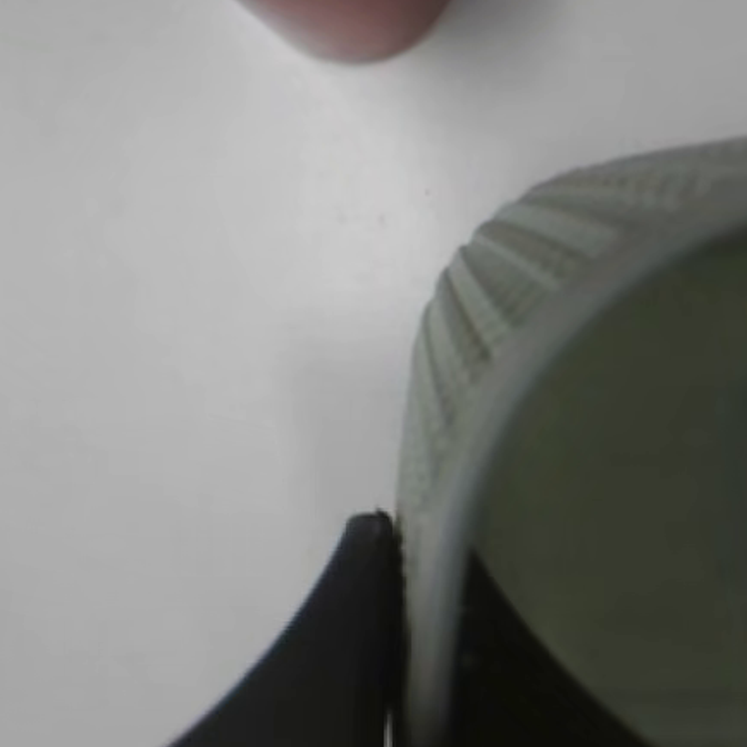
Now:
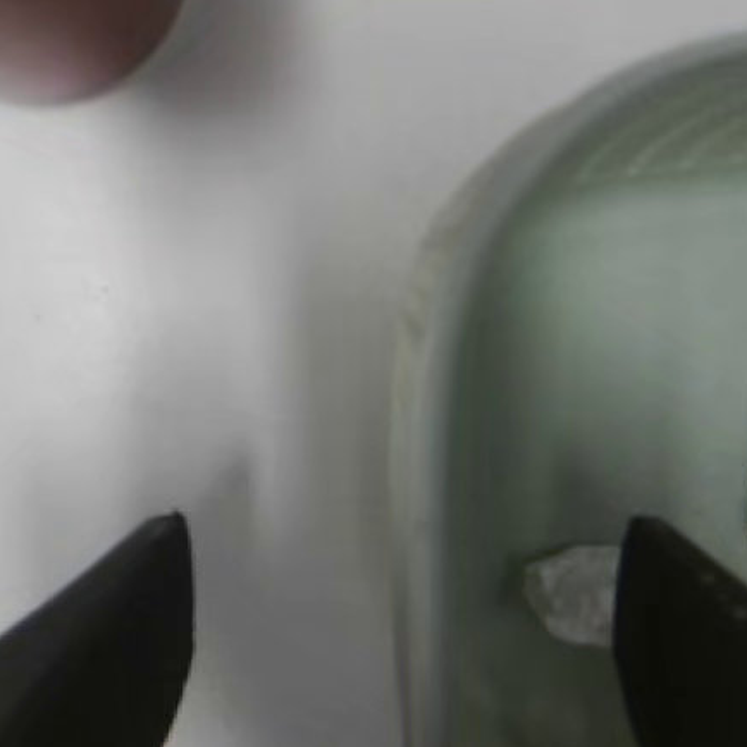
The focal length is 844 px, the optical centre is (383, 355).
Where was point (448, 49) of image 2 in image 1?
out of view
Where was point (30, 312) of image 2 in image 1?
[319, 174]
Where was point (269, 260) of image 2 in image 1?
[490, 107]
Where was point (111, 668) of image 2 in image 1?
on the gripper
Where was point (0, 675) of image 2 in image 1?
on the gripper
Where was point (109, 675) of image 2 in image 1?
on the gripper
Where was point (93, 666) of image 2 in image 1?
on the gripper
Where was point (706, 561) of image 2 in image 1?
on the gripper
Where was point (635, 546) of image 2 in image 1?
on the gripper
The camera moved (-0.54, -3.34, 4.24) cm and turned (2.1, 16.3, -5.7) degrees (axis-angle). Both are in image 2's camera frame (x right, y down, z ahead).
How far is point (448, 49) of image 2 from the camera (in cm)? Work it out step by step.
Match in image 1: out of view, so can't triangulate
Depth by eye: about 15.8 cm
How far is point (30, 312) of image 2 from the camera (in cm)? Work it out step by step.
Match in image 1: (319, 174)
Lens distortion: small
With the camera's turn undone = (319, 174) rotated by (-2.1, -16.3, 5.7) degrees = (85, 178)
Parallax in y = 178 - 312 = -134 px
Pixels from centre = 178 - 355 = -177 px
Depth = (focal length * move down - pixels from centre * move ahead) / parallax = (844 * (-3.34) - (-177) * 4.24) / (-134) = (-2818.96 - (-750.48)) / (-134) = -2068.48 / (-134) = 15.4 cm
